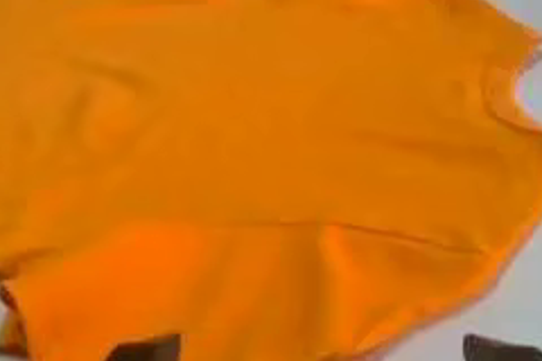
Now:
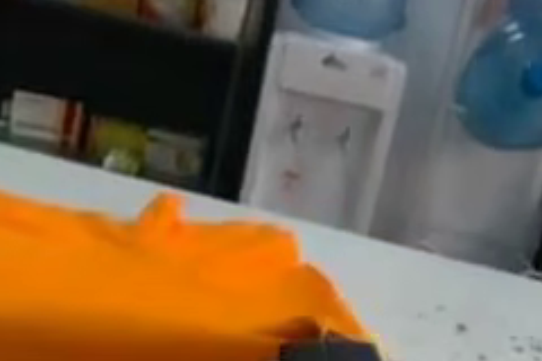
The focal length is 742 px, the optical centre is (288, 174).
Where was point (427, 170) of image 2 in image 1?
out of view
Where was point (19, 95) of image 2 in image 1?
out of view
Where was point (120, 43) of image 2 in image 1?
out of view
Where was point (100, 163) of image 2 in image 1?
out of view
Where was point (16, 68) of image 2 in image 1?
out of view
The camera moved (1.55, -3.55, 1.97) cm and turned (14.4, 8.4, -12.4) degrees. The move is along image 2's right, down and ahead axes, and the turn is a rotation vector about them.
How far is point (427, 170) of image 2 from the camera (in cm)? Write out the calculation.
In image 1: out of view, so can't triangulate
Depth by eye ≈ 198.1 cm
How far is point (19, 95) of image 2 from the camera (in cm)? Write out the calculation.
In image 1: out of view, so can't triangulate
Depth by eye ≈ 193.4 cm
